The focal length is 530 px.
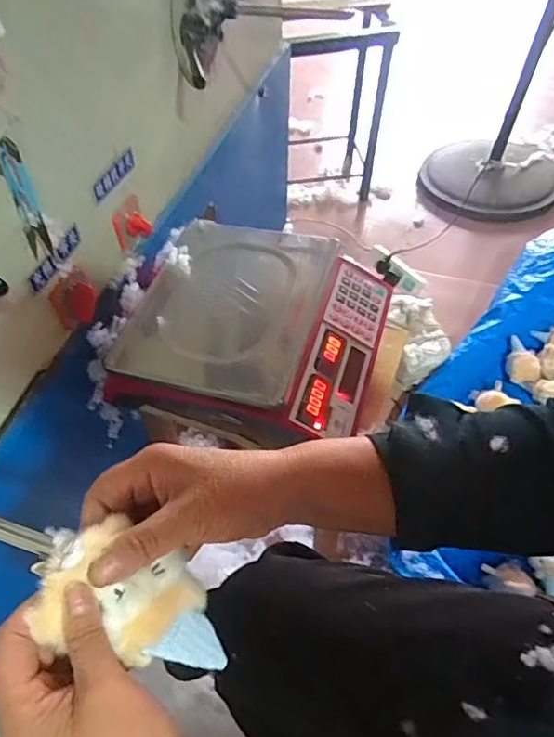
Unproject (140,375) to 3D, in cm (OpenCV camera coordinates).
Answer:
(-16.1, 0.9, 61.5)

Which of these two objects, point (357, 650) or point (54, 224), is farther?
point (54, 224)

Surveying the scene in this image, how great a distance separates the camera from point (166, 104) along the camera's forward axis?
74.3 centimetres

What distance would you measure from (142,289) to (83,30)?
0.957 ft

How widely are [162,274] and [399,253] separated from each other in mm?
912

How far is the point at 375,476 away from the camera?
12.86 inches

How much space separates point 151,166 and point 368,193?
3.590 feet

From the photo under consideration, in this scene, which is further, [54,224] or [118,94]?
[118,94]

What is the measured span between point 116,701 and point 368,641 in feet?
0.812

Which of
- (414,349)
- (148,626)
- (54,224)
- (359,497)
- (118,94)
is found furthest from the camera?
(414,349)

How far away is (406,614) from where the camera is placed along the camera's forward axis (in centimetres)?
43.1

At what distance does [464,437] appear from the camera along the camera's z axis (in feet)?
1.126

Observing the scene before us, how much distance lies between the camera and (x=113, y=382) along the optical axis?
63.7 cm

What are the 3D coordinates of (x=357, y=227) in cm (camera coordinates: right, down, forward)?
(23.9, -42.8, 168.4)

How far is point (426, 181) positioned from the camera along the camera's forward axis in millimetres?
1722

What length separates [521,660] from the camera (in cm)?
40.3

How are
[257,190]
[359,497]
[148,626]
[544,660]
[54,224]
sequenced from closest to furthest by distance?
[148,626] < [359,497] < [544,660] < [54,224] < [257,190]

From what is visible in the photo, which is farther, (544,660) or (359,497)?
(544,660)

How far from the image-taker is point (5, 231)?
19.99 inches

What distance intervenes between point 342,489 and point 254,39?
1.081 metres

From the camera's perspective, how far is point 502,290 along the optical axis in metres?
1.348

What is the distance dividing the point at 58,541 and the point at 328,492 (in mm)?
156

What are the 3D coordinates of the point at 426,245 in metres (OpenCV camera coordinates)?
(0.410, -0.341, 1.555)
